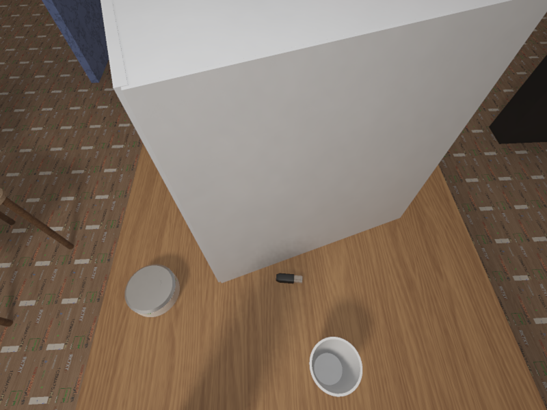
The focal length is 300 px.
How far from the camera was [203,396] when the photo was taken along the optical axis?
448mm

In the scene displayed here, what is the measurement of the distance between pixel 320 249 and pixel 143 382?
364 millimetres

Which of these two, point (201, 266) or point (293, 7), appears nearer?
point (293, 7)

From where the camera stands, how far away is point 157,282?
50.6 centimetres

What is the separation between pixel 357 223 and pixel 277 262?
0.542 feet

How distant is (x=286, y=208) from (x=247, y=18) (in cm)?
22.9

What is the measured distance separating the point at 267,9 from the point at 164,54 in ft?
0.316

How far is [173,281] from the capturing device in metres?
0.508

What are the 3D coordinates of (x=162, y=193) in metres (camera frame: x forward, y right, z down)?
(0.646, -0.242, -0.025)

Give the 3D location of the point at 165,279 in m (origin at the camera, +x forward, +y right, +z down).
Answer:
(0.508, -0.184, 0.128)

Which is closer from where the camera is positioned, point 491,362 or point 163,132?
point 163,132

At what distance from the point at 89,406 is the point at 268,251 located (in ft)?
1.156

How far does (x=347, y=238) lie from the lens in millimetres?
584

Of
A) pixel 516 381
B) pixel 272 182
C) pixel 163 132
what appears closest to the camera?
pixel 163 132

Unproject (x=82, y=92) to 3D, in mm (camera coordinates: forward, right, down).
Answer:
(2086, -1343, -790)

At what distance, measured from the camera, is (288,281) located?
20.81 inches

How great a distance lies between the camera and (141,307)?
0.484 metres

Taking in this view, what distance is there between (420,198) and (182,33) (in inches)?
22.39

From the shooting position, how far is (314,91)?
253mm

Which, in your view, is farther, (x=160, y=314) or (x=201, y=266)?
(x=201, y=266)

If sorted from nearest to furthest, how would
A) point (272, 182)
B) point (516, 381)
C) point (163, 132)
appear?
point (163, 132)
point (272, 182)
point (516, 381)

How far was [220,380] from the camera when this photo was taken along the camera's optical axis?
45.9 centimetres

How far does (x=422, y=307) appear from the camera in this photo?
0.513m
